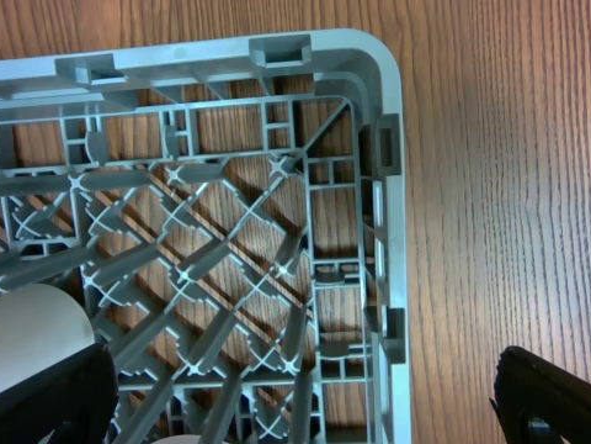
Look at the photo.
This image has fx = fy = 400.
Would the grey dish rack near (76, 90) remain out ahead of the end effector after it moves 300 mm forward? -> nope
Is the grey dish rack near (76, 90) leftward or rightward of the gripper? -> Left, no doubt.
